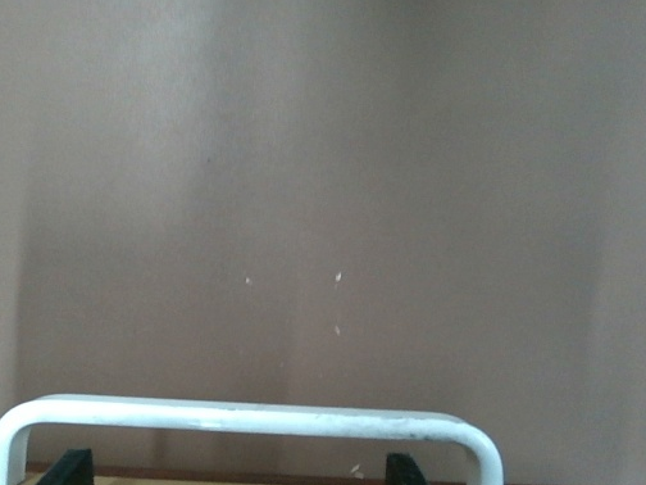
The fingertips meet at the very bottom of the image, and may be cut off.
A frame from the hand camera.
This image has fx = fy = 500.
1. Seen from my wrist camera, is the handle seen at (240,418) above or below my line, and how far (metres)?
up by 0.022 metres
